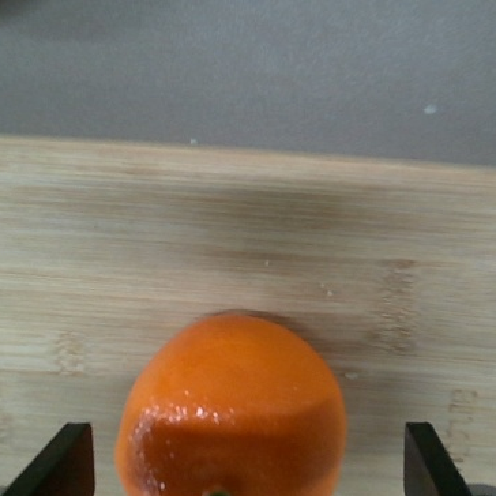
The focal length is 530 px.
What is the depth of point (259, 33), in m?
0.189
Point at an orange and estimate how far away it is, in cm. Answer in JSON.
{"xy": [232, 440], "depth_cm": 15.0}
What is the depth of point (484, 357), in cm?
19.9
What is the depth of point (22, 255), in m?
0.195
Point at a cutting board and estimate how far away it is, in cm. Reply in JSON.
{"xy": [78, 252], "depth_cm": 19.4}
